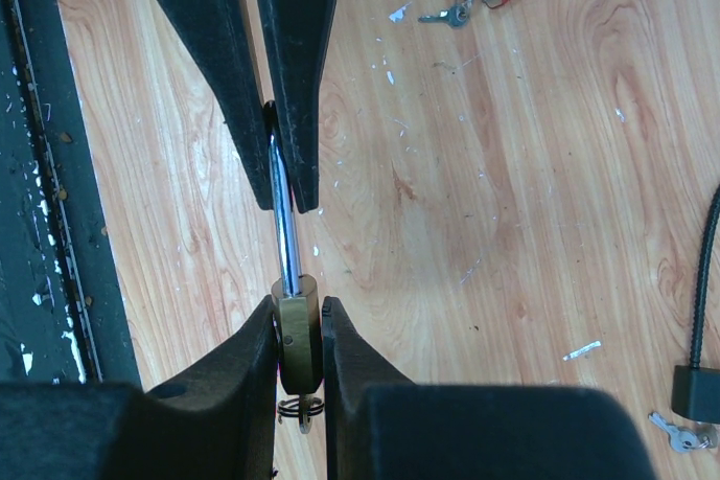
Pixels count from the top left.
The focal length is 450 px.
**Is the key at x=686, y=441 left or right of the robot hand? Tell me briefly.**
To bring the tool in line with the key at x=686, y=441, nudge it right.

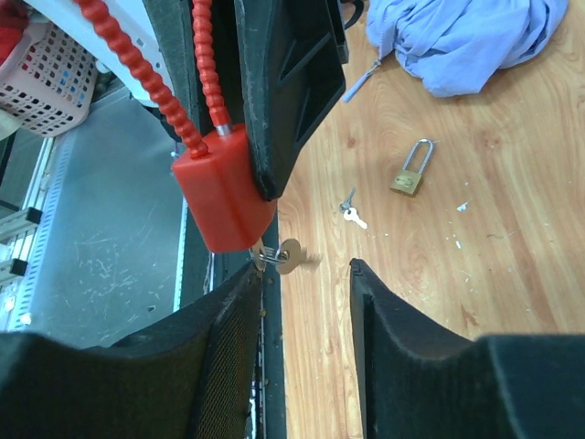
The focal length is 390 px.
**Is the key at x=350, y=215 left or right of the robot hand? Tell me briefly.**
To bring the tool in line with the key at x=350, y=215, nudge it right.

